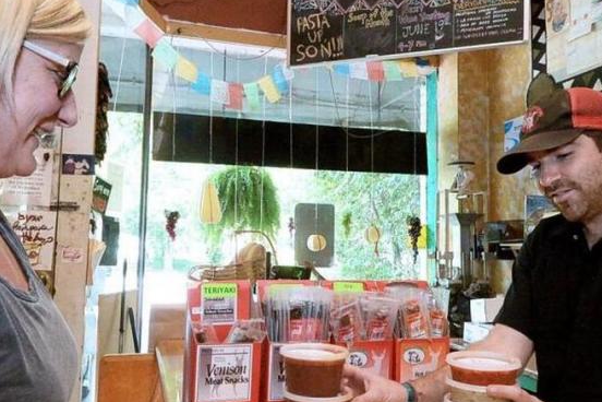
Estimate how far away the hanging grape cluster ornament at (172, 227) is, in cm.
409.8
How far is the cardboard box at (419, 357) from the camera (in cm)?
152.9
